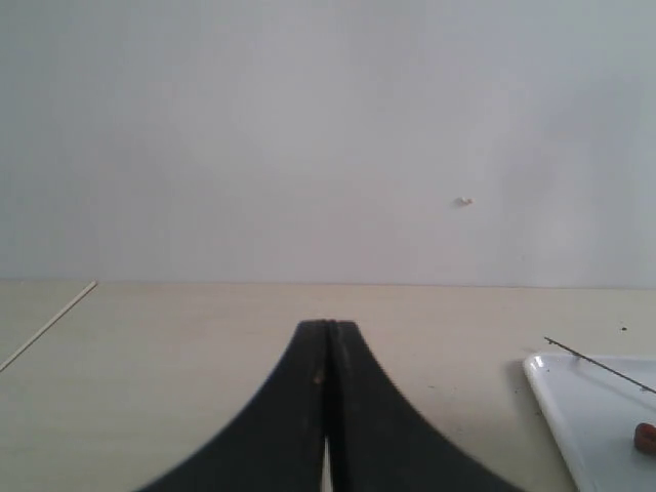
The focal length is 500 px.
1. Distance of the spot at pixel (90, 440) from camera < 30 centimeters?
Nope
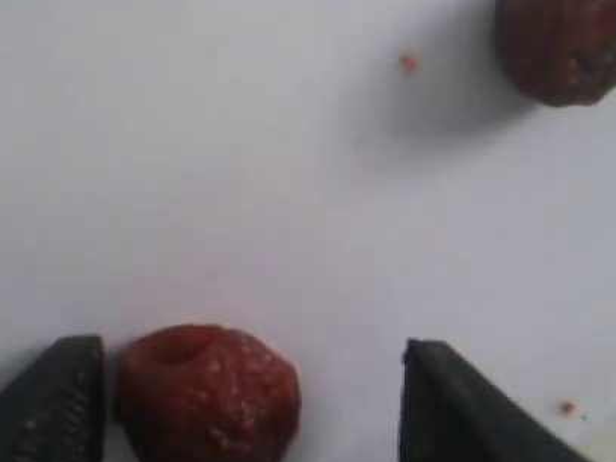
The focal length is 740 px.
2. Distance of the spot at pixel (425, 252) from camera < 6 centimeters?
Nope
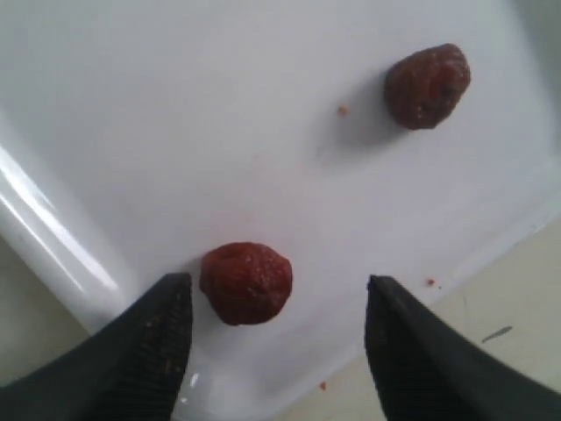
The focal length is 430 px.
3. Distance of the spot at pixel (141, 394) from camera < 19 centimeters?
Yep
